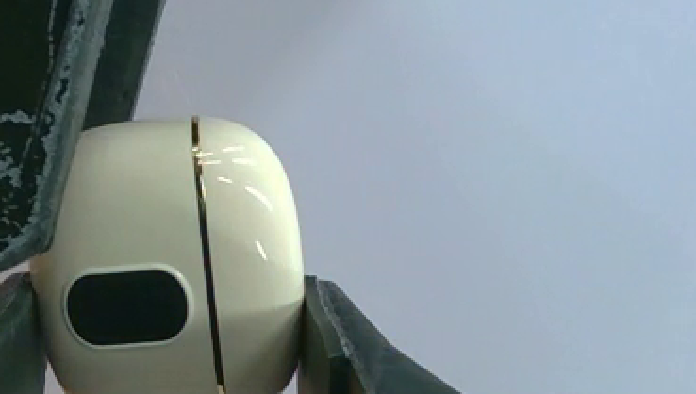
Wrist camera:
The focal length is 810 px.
By how much does the camera's distance to the spot at pixel (657, 332) exceed its distance to the spot at pixel (331, 376)?
(A) 460 mm (B) 304 mm (C) 698 mm
Answer: A
Say which is more distant from the camera: the spot at pixel (429, 131) or the spot at pixel (359, 362).
(A) the spot at pixel (429, 131) (B) the spot at pixel (359, 362)
Answer: A
I want to know how far the spot at pixel (219, 93) is from the camera.
(A) 168 mm (B) 631 mm (C) 326 mm (D) 87 mm
Answer: B
distance camera the spot at pixel (412, 379)
(A) 145 mm (B) 98 mm
Answer: B
Give me the direct distance from the spot at pixel (412, 379) to the spot at pixel (185, 244).
(A) 27 mm (B) 42 mm (C) 17 mm (D) 65 mm
Answer: B
Depth to the spot at pixel (185, 244), please.
(A) 193 mm (B) 489 mm (C) 307 mm (D) 121 mm
Answer: D
